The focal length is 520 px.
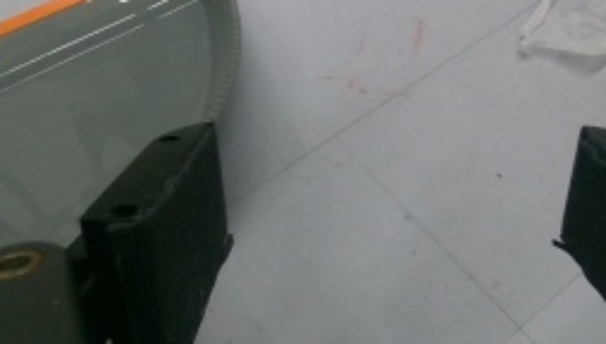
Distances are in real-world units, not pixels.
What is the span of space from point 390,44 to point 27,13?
0.158 m

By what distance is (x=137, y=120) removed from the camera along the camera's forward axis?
0.673 feet

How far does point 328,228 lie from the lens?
17.0 centimetres

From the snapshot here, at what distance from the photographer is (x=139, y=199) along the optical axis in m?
0.083

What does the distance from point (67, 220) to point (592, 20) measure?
213 millimetres

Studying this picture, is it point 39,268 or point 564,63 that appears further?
point 564,63

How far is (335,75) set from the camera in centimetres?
20.6

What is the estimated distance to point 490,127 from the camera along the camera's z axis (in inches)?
7.19

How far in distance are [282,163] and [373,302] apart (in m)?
0.060

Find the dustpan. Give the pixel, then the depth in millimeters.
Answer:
(5,123), 213 millimeters

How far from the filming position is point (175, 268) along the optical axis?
0.282 feet

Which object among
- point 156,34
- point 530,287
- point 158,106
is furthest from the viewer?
point 156,34

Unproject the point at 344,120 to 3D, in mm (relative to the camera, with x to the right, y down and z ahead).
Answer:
(16, -19, 193)

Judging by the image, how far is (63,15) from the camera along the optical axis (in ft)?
0.781

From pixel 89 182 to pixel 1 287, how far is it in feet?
0.410

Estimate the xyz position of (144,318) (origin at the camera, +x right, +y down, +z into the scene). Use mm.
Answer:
(-24, 22, 80)

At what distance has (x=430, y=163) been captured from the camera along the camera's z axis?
0.584 ft

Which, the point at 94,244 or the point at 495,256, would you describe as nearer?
the point at 94,244
